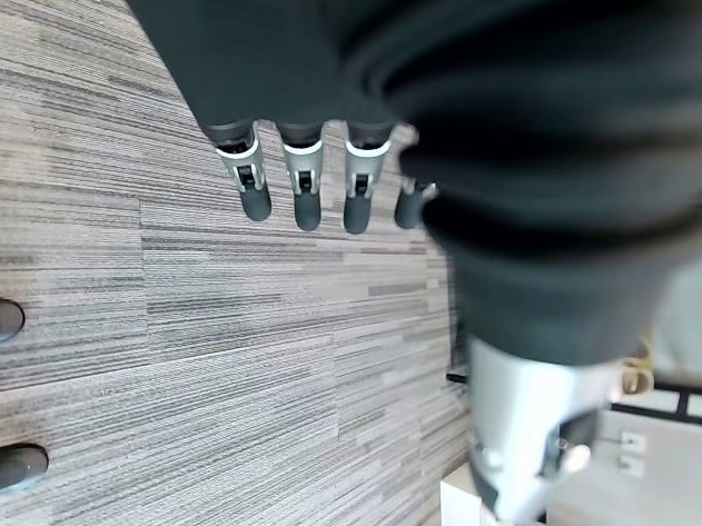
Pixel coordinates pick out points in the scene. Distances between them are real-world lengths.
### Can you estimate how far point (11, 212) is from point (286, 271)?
About 45.1 cm, straight-line.

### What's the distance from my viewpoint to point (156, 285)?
Approximately 59.8 cm.

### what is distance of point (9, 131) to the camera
Point (9, 131) sits about 47.9 cm away.

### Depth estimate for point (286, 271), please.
Point (286, 271) sits about 78.8 cm away.

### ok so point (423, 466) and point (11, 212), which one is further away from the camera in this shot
Looks like point (423, 466).

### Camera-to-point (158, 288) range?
Around 60.0 cm.

